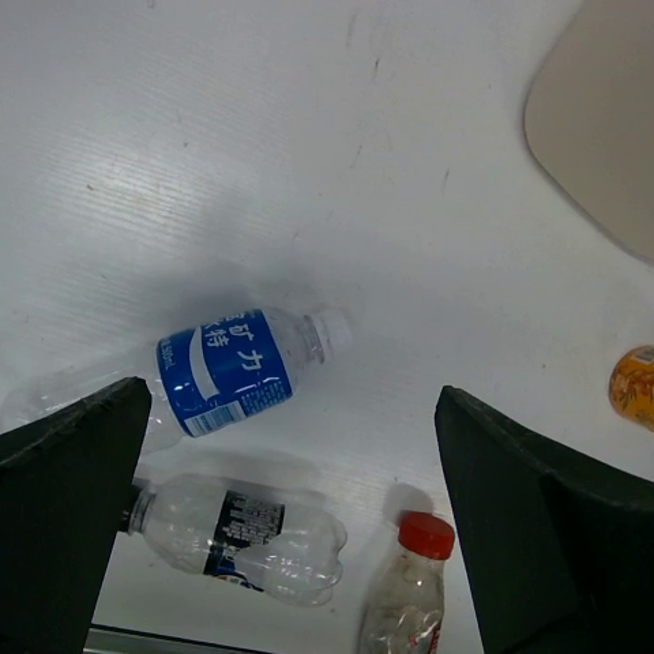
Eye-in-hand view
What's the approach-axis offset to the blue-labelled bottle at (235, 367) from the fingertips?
Approx. 9.4 centimeters
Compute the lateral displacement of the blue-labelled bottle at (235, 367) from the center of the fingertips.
Left by 3.8 centimeters
